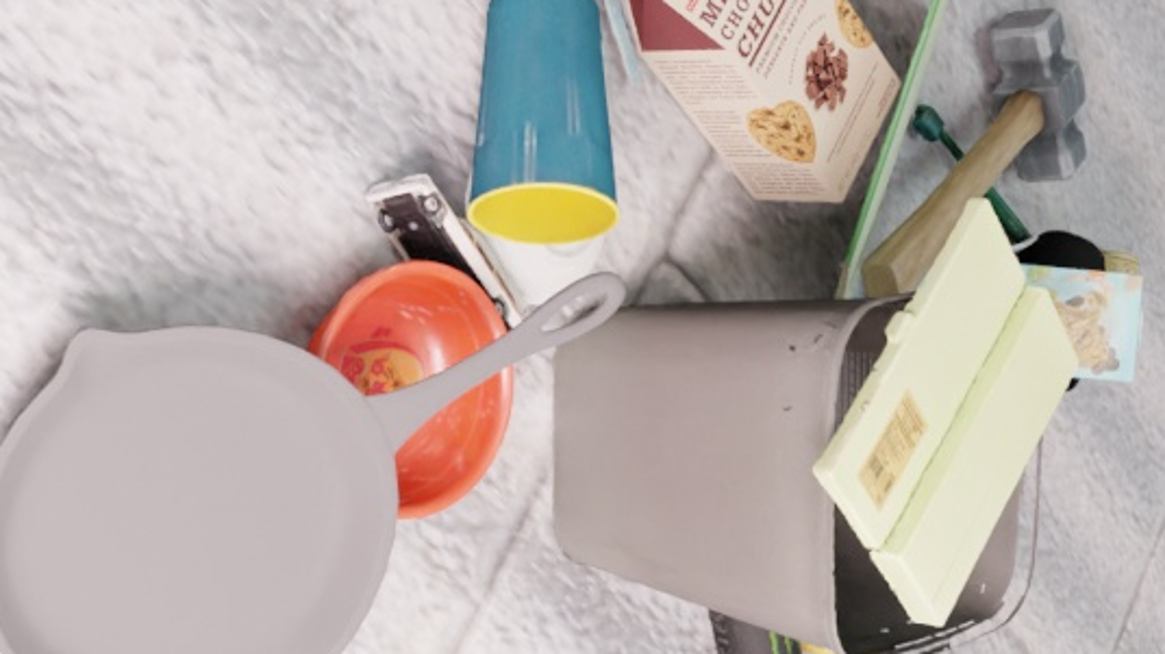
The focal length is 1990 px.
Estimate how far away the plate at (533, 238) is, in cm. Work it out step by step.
Edge pixels: (467, 217), (619, 217)
Physical span across the view ≈ 8.3 cm
Apparent span = 619 - 467 = 152 px
Depth = focal length × physical span / apparent span = 1990 × 8.3 / 152 = 108.7 cm
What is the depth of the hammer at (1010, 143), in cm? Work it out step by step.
Edge pixels: (1052, 8), (902, 293)
Physical span across the view ≈ 21.6 cm
Apparent span = √((1052 - 902)² + (293 - 8)²) = 322 px
Depth = focal length × physical span / apparent span = 1990 × 21.6 / 322 = 133.5 cm
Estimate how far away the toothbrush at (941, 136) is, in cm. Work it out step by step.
Edge pixels: (914, 111), (1032, 237)
Physical span across the view ≈ 12.3 cm
Apparent span = √((1032 - 914)² + (237 - 111)²) = 173 px
Depth = focal length × physical span / apparent span = 1990 × 12.3 / 173 = 141.5 cm
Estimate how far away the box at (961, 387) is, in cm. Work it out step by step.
Edge pixels: (980, 199), (929, 626)
Physical span across the view ≈ 22.3 cm
Apparent span = √((980 - 929)² + (626 - 199)²) = 430 px
Depth = focal length × physical span / apparent span = 1990 × 22.3 / 430 = 103.2 cm
